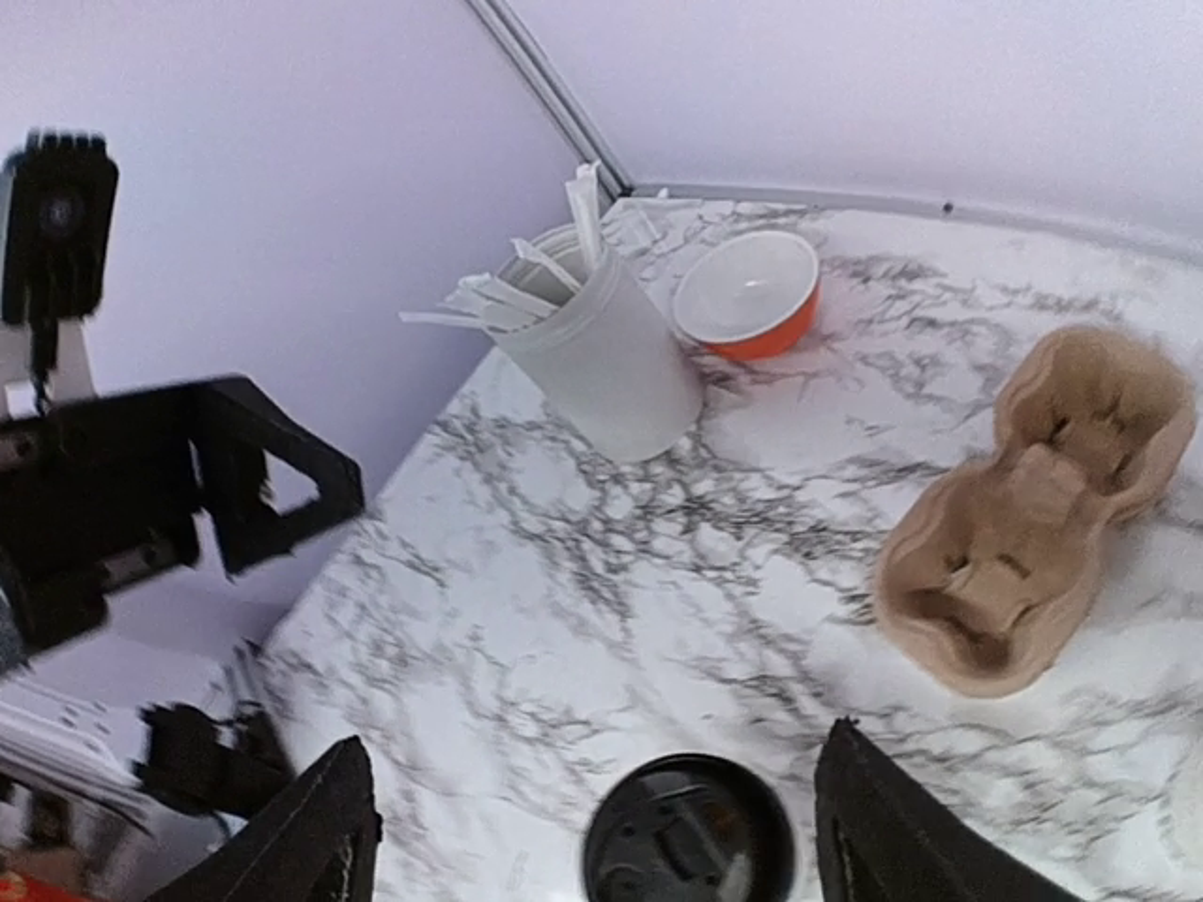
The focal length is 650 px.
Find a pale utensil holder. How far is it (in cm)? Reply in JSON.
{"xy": [608, 361], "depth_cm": 42.4}
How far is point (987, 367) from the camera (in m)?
0.372
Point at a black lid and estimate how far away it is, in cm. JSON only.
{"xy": [690, 827], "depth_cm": 20.9}
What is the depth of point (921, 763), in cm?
27.2
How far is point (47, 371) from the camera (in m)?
0.145
